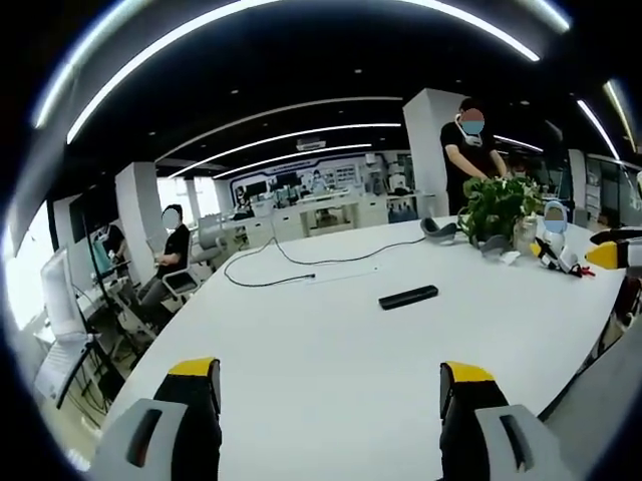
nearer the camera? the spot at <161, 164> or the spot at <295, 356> spot at <295, 356>
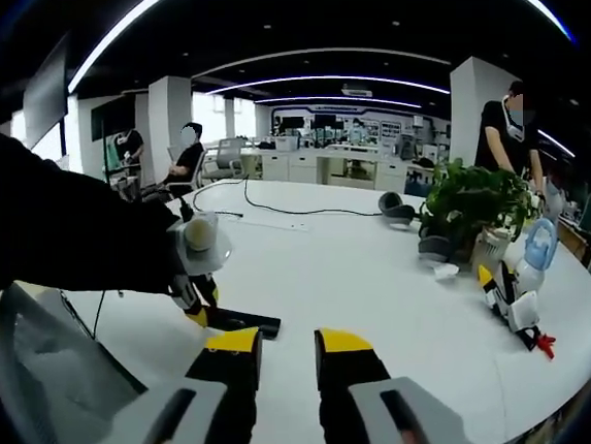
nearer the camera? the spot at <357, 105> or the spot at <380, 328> spot at <380, 328>
